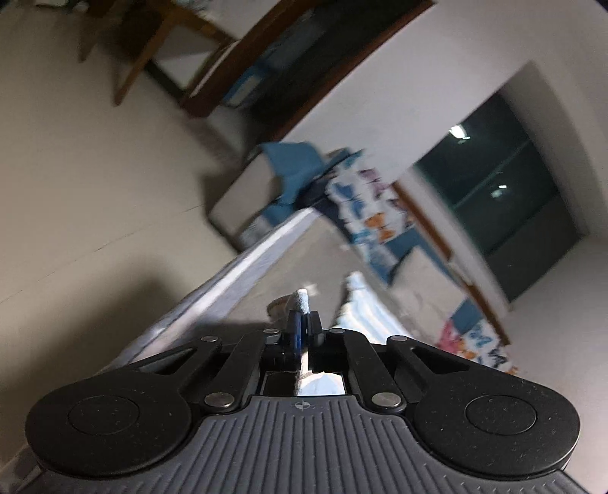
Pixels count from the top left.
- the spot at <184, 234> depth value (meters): 1.28
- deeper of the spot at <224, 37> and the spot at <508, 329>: spot at <508, 329>
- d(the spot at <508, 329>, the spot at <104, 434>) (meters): 3.19
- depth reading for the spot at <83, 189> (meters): 0.95
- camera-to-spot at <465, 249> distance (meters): 2.59
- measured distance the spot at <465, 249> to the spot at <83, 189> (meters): 3.12
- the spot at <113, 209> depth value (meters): 1.04
